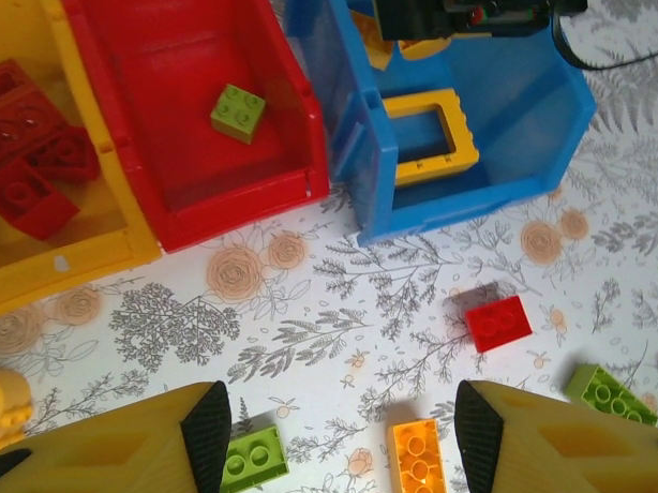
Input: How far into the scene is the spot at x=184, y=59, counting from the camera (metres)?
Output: Maybe 0.335 metres.
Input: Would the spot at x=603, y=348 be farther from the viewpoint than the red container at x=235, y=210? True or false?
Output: true
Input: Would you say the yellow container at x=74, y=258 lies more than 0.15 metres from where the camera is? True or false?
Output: true
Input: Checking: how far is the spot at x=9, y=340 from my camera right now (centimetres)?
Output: Maybe 27.2 centimetres.
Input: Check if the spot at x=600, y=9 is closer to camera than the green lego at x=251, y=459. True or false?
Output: false
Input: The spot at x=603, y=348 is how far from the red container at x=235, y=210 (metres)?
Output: They're about 0.324 metres apart.
